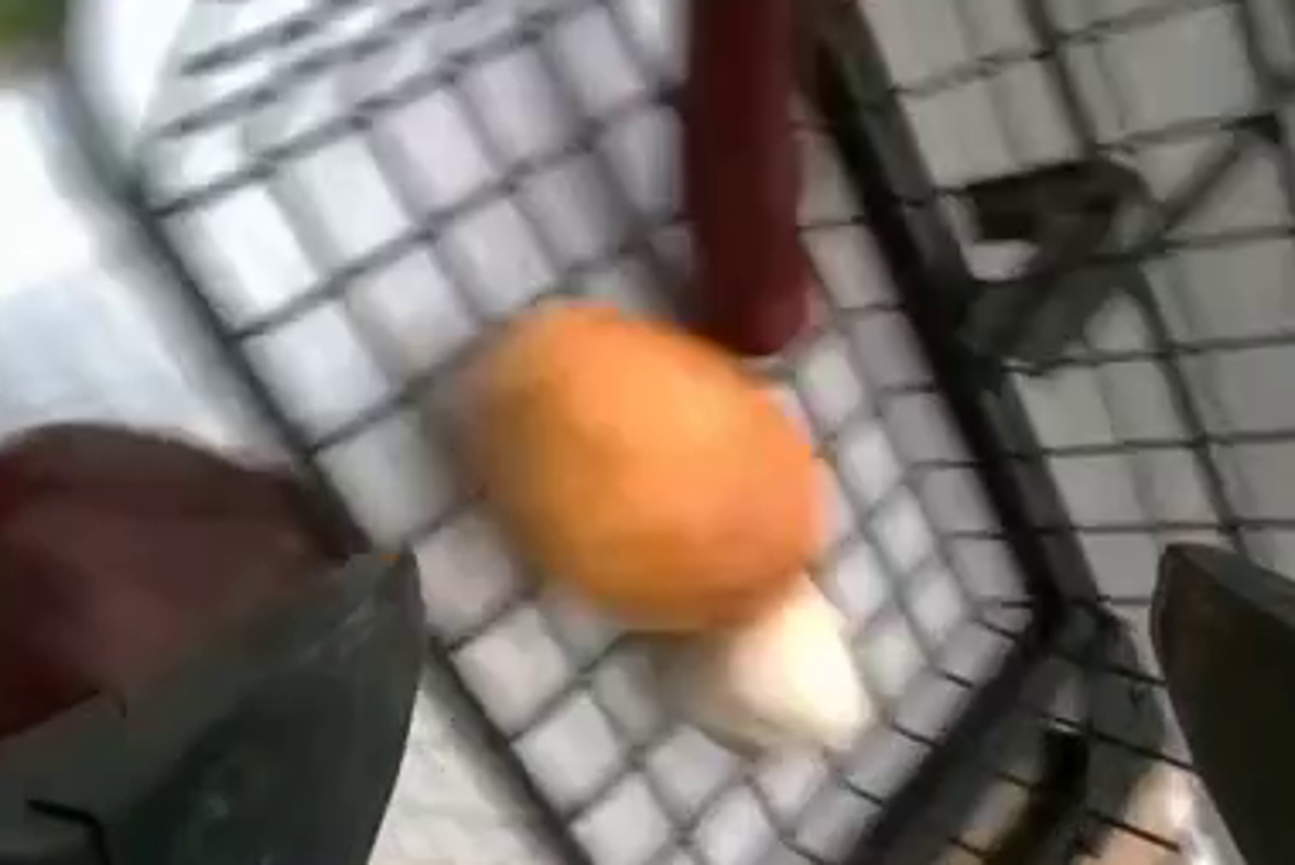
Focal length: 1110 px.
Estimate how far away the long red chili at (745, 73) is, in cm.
26.2
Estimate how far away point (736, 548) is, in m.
0.223
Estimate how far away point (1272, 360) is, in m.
2.080
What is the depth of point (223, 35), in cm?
22.6
